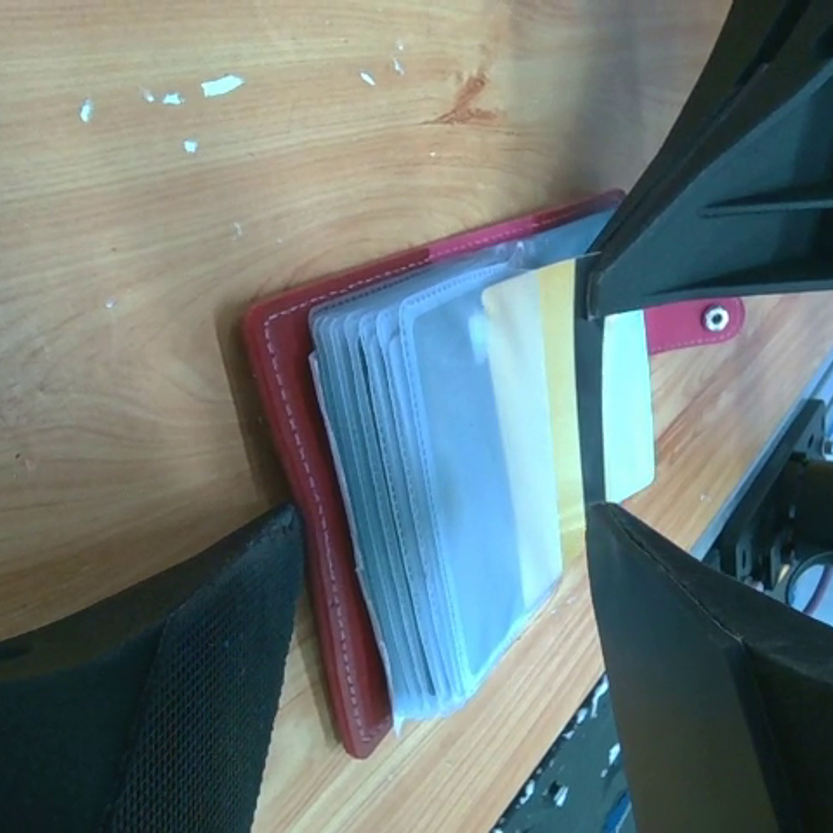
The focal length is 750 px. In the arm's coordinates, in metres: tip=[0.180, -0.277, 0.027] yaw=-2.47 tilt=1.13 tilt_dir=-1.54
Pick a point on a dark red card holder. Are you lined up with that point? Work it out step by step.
Dark red card holder: pixel (278, 320)
Going straight down, the gripper lands at: (417, 513)
Gap right in the picture ≈ -0.028 m
Gap up in the picture ≈ 0.037 m
Picture right, in the arm's axes = (cos(yaw), sin(yaw)) = (cos(-2.47), sin(-2.47)) = (-0.783, -0.622)
Picture up, in the arm's axes = (-sin(yaw), cos(yaw)) = (0.622, -0.783)
Move = gap right · picture right + gap up · picture up = -0.028 · (-0.783, -0.622) + 0.037 · (0.622, -0.783) = (0.045, -0.012) m
New position = tip + move = (0.180, -0.277) + (0.045, -0.012) = (0.225, -0.289) m
Distance to move = √(0.045² + (-0.012)²) = 0.047 m
Lined up (within 0.02 m)? 0.047 ≥ 0.02, so no
